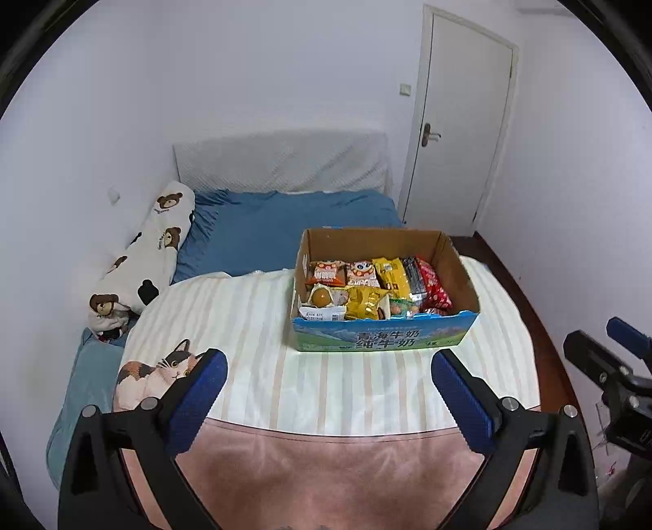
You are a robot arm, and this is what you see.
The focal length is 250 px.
**Question:** What's the distance to pixel 361,286 from the camera position?
**Answer:** 0.52 meters

**Question:** quick q: pixel 235,252 under 2 meters from the cam? Return a boolean.
**Answer:** true

**Question:** Can you measure pixel 431,160 to pixel 148,195?
**Answer:** 2.11 meters

**Question:** distance from camera to pixel 198,152?
**Answer:** 1.46 meters

